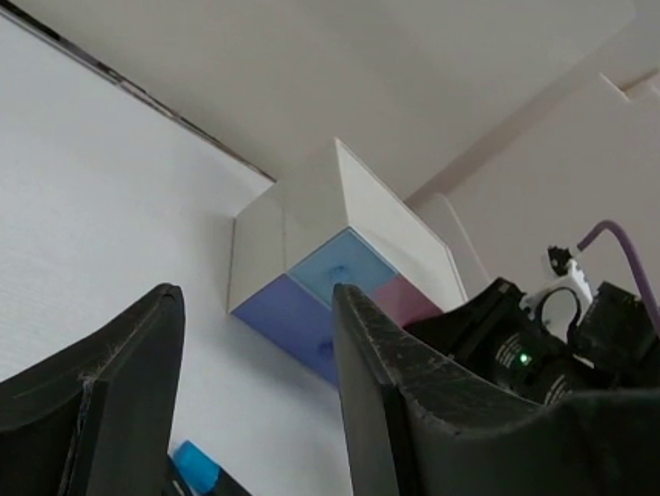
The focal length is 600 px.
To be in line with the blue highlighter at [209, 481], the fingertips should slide 0.046 m to the left.
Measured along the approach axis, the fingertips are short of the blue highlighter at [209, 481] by 0.051 m.
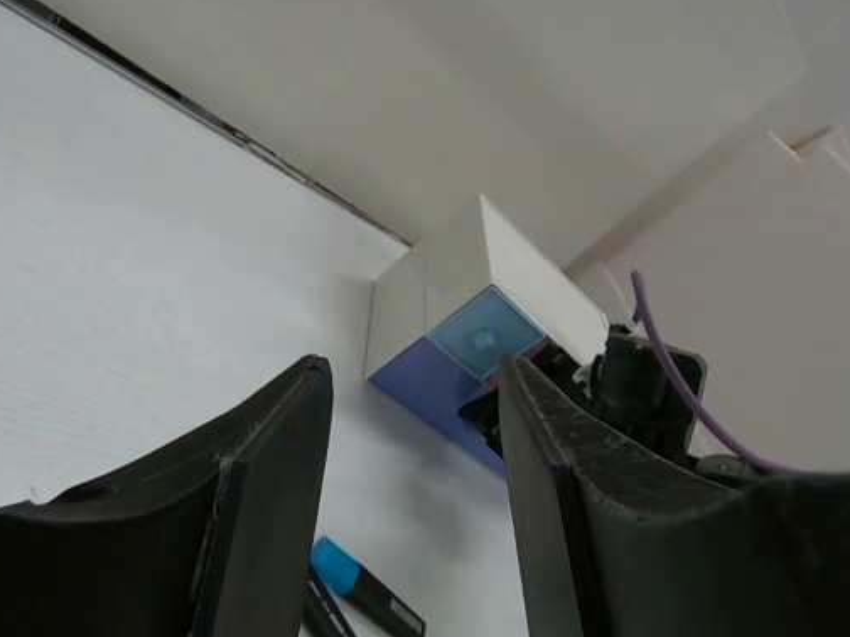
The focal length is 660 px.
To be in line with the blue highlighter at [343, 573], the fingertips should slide 0.058 m to the left.
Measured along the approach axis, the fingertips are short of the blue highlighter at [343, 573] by 0.050 m.
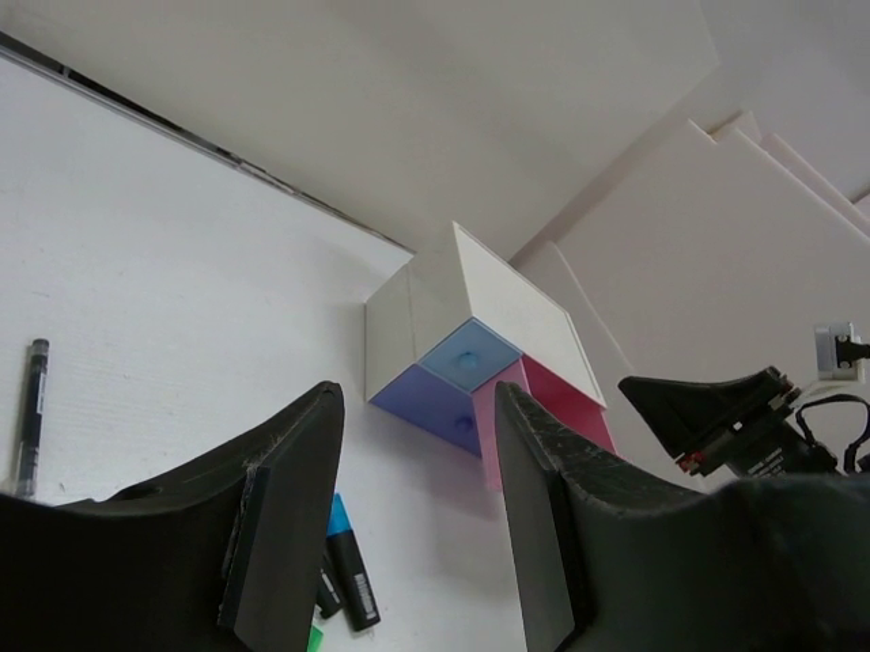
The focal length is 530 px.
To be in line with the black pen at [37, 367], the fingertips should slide 0.249 m to the left.
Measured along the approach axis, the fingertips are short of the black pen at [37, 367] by 0.113 m.
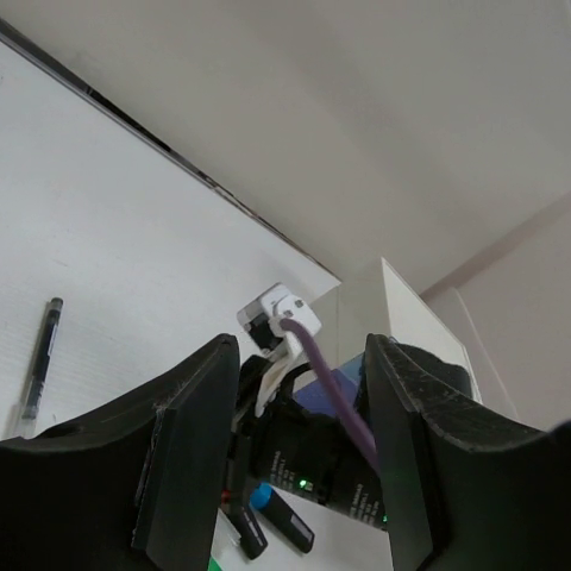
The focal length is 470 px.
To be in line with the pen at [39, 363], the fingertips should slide 0.203 m to the left.
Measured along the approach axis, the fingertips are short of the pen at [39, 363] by 0.095 m.
